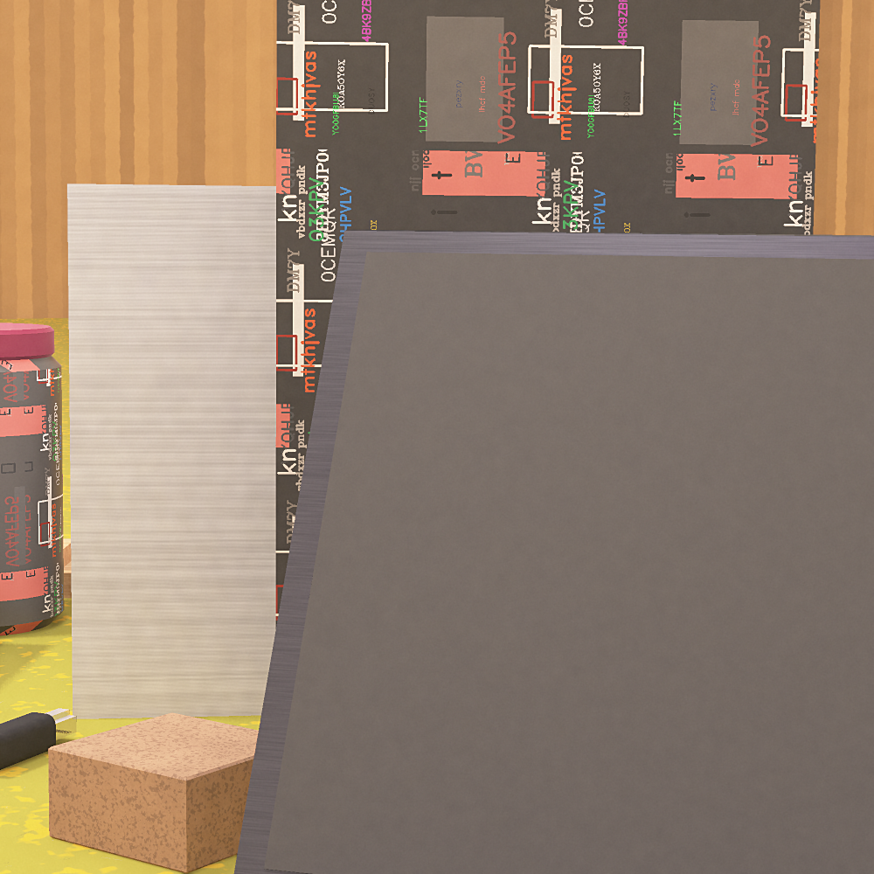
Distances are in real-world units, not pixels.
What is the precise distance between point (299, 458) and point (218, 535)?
92mm

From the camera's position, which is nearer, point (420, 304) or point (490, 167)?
point (420, 304)

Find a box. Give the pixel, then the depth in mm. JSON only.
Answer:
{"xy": [154, 790], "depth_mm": 636}

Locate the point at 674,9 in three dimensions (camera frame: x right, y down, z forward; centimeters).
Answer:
(8.8, -15.8, 73.5)

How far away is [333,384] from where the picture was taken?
2.070 feet

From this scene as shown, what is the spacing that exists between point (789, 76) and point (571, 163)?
0.087 m

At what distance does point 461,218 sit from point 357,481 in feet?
0.526

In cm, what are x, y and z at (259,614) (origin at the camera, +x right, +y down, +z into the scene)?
(-7.4, 7.4, 83.0)

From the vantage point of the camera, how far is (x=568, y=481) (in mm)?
599

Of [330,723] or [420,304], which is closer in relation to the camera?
[330,723]

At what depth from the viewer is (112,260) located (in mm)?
806

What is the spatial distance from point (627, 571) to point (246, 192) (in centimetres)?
29.7

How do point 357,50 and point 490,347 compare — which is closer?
point 490,347

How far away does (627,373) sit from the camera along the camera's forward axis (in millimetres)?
609

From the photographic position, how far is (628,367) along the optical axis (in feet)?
1.999

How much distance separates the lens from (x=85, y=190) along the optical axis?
31.58 inches

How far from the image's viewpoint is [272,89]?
4285 mm

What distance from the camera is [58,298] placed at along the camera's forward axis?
409.0 cm
